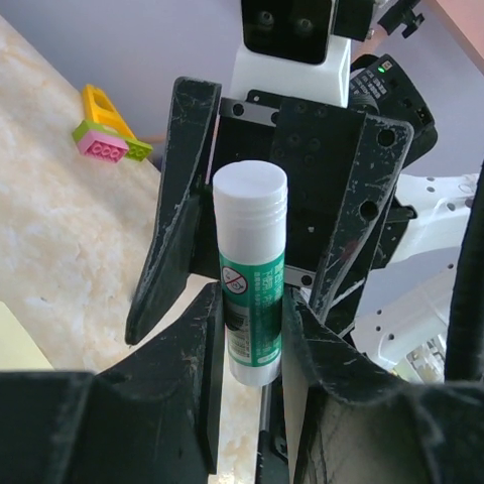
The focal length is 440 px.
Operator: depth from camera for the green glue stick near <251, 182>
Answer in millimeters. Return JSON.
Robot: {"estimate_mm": 116}
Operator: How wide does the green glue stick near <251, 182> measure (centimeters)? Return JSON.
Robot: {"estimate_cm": 1.9}
